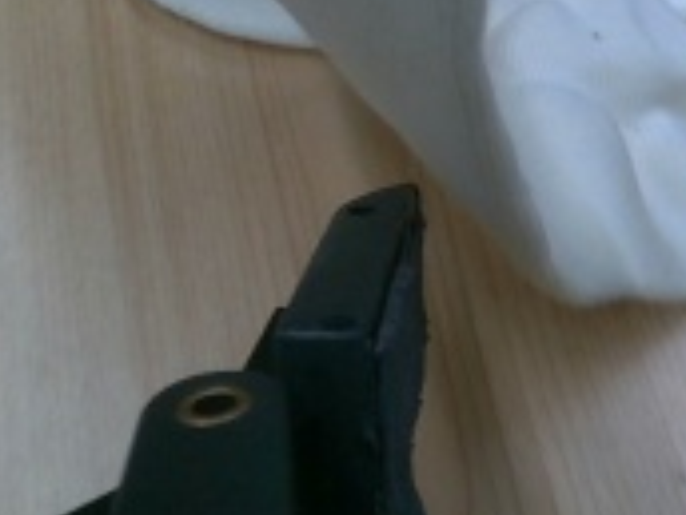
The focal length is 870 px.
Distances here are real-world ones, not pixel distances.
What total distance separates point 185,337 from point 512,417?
0.053 meters

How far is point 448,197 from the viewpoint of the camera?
0.509 feet

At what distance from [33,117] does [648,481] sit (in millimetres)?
122

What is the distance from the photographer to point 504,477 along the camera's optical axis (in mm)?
133

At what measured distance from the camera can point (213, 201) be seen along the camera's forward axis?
0.155 m

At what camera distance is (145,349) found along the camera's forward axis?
14.3 centimetres

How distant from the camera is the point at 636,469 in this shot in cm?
13.2

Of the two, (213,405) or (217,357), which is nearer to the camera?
(213,405)

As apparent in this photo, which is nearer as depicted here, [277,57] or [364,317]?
[364,317]

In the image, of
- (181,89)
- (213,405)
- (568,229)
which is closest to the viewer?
(213,405)

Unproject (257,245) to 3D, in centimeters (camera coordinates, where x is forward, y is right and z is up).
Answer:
(15.1, -1.4, 0.2)

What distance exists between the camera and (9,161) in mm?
159

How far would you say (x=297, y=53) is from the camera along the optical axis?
17.0 cm

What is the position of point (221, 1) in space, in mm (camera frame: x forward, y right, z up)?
(170, -23, 49)

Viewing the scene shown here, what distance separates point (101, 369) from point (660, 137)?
0.099 metres

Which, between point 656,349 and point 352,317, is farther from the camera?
point 656,349

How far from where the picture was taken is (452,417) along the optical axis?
0.449 ft

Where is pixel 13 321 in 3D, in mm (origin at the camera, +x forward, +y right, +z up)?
(146, -49, -9)

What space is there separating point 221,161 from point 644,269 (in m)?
0.076

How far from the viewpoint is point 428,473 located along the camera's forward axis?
0.133 m

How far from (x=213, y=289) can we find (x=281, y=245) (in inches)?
0.52

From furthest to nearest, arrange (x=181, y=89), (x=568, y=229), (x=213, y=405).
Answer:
(x=181, y=89) → (x=568, y=229) → (x=213, y=405)

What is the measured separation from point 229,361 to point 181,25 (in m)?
0.070
